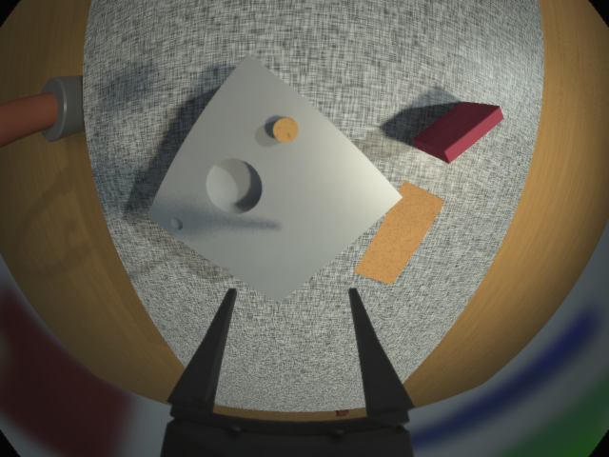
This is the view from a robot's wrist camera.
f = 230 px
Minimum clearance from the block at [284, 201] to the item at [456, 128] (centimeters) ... 5.1
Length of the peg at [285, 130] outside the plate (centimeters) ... 0.9
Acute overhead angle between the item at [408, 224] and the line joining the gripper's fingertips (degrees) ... 70
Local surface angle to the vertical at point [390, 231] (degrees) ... 81
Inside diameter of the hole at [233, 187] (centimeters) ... 4.2
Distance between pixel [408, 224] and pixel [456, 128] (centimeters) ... 12.2
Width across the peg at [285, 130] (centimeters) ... 1.5
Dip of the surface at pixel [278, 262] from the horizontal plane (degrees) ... 0
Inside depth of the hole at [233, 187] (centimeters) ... 1.5
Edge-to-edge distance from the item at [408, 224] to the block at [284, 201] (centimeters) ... 3.4
